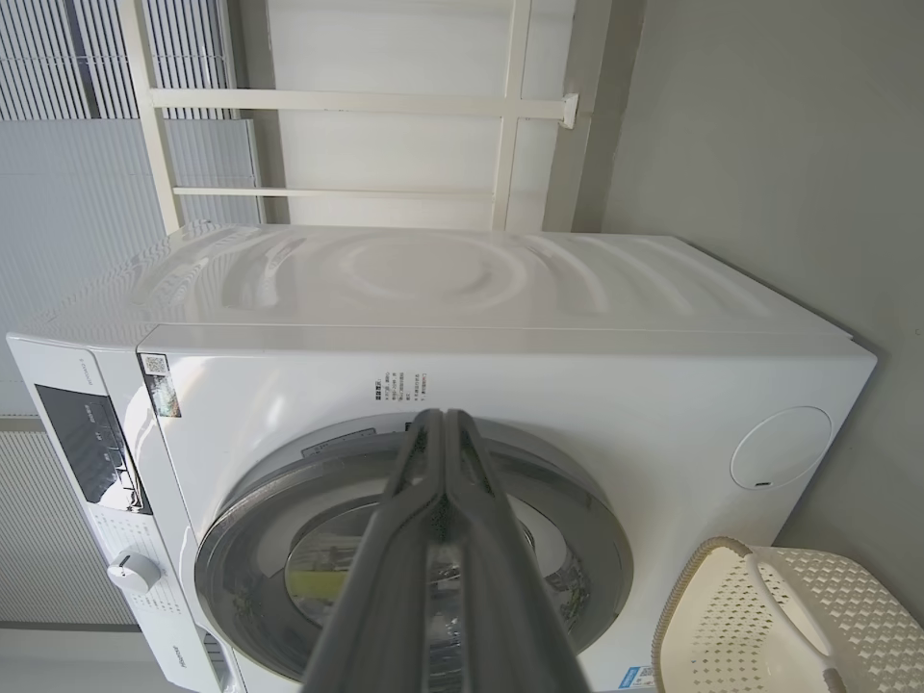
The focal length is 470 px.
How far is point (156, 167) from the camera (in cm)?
91.3
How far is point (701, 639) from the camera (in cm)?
53.9
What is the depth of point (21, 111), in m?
0.927
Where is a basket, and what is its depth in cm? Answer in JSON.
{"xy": [834, 607], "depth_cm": 36.2}
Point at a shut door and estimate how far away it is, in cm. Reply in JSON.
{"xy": [247, 549], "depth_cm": 43.2}
